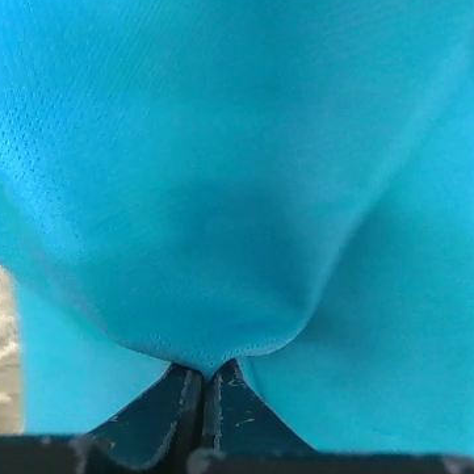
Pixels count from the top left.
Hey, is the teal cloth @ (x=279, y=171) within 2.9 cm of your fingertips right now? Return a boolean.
False
